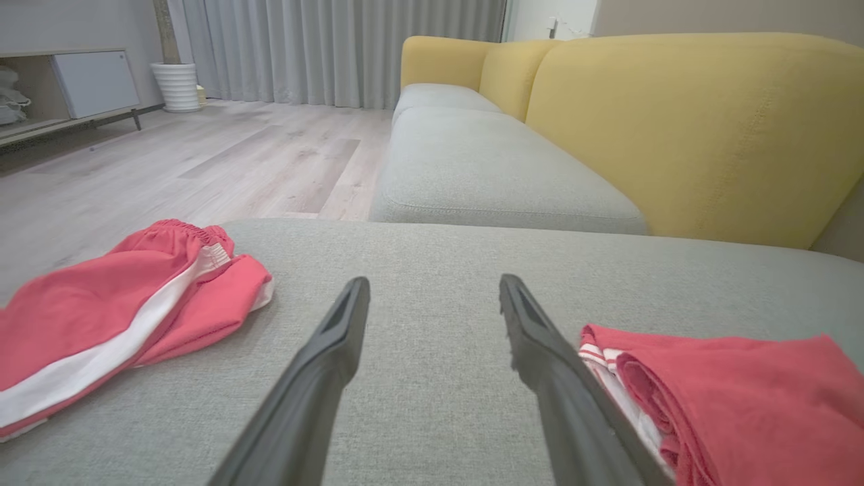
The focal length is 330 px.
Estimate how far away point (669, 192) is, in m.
0.663
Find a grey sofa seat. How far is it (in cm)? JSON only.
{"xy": [439, 417], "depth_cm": 21.1}
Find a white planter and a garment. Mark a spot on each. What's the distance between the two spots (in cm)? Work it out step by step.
White planter: at (175, 75), depth ≈ 256.3 cm
Garment: at (124, 311), depth ≈ 24.2 cm
Offset in the image plane ≈ 238.3 cm
Depth offset = 256.3 − 24.2 = 232.1 cm
Distance = √(offset in the image plane² + depth offset²) = √(238.3² + 232.1²) = 332.7 cm
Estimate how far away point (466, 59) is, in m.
2.508
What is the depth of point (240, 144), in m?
2.023
